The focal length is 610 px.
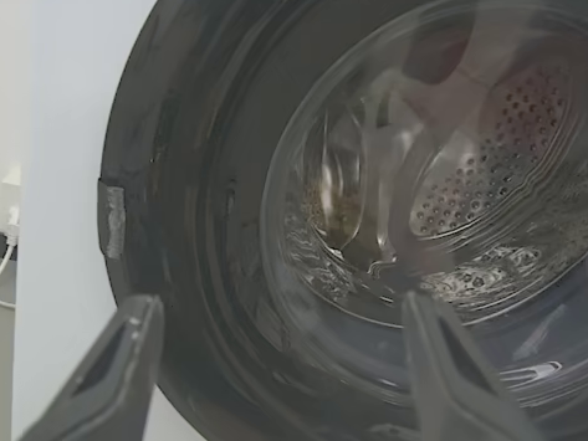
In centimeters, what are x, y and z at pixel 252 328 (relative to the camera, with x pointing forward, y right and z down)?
(44.4, -3.0, 8.0)

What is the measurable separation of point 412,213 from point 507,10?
154mm

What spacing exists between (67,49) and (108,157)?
0.244 ft

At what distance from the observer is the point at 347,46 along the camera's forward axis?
0.35 meters

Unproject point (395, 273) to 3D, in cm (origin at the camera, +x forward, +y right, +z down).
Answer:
(47.8, 8.0, 4.2)

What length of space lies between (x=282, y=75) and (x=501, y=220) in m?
0.21

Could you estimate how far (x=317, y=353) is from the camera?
46.7 centimetres

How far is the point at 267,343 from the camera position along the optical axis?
449 millimetres

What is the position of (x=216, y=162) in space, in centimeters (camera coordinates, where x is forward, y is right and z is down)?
(37.3, -4.6, -3.5)

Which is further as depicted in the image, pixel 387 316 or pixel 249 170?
pixel 387 316

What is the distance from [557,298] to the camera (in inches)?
18.29

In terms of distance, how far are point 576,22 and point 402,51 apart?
100 mm

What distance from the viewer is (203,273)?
1.335ft

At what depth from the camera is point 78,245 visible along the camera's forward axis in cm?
41.4

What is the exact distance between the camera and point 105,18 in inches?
13.97

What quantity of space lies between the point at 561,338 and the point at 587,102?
0.18 metres

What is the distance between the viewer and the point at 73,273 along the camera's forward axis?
42.4 centimetres

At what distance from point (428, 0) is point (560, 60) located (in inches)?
3.90

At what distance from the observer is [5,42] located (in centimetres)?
94.2
